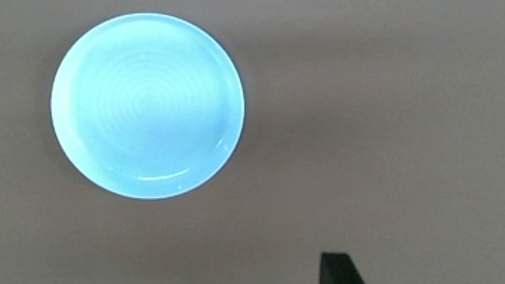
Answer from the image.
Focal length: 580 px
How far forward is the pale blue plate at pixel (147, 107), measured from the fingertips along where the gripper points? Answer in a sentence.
For the fingertips to be even with the pale blue plate at pixel (147, 107), the arm must advance 15.9 inches.
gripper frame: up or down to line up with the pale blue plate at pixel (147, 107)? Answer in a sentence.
In the end effector's frame, pointing straight at the pale blue plate at pixel (147, 107) requires the gripper to move down.
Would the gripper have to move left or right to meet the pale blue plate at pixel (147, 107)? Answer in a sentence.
In the photo, the pale blue plate at pixel (147, 107) is found to the left of the gripper.
